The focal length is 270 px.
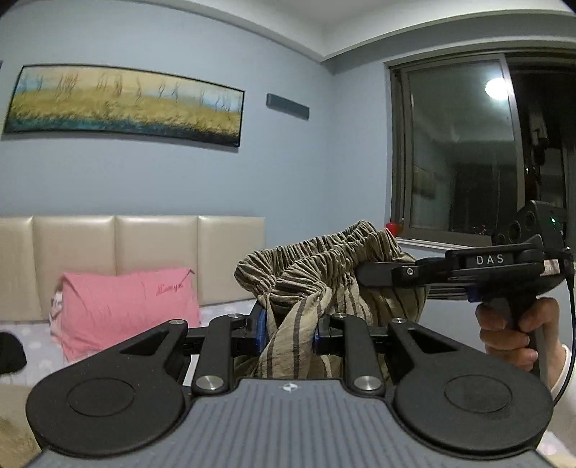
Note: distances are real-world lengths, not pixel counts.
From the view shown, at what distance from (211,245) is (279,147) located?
2.647ft

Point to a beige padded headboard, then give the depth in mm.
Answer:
[155, 252], 1228 mm

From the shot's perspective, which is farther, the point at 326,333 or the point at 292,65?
the point at 292,65

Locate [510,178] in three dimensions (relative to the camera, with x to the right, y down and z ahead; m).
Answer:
(1.229, -0.356, 1.103)

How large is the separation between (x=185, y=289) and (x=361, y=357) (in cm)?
128.9

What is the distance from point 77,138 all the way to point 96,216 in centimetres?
42.6

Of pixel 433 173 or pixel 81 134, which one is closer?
pixel 81 134

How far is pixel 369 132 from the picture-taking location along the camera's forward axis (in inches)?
68.25

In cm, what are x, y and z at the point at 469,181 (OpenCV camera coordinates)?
(105.6, -36.2, 131.4)

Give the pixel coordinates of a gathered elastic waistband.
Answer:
(317, 259)

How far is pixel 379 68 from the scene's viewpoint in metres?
1.601

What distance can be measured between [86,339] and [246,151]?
136.2cm

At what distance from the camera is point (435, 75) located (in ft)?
4.463

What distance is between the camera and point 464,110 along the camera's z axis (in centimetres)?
126.1

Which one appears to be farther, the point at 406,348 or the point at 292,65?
the point at 292,65

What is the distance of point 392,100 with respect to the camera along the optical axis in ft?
5.219

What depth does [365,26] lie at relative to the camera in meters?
1.458

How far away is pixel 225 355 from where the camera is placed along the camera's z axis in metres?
0.073

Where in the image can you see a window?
[457, 158]

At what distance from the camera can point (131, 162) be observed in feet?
3.805
